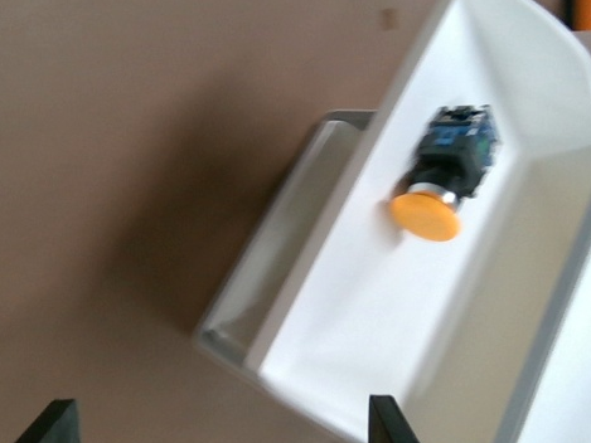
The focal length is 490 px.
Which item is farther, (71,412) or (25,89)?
(25,89)

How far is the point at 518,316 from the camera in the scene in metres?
0.334

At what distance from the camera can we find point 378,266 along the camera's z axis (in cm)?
27.8

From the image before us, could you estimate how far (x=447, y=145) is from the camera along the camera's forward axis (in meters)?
0.272

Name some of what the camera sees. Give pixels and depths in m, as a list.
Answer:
- drawer [379, 317]: 0.290 m

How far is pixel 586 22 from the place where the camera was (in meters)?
0.903

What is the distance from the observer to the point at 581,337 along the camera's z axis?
0.332 metres

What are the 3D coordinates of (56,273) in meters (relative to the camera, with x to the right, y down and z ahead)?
(-0.181, 0.039, 0.354)

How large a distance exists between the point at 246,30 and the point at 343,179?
0.254 m

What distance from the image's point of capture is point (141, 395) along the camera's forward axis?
0.429 meters

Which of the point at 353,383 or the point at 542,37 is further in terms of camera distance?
the point at 542,37

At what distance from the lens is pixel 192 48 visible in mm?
405

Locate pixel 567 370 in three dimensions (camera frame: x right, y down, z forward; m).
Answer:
(0.173, 0.095, 0.323)

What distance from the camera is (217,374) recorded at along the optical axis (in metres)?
0.492

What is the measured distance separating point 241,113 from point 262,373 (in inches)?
11.58

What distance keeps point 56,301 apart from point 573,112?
1.301ft

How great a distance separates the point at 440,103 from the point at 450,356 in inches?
6.73

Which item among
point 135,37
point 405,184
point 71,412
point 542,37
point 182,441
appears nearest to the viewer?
point 71,412
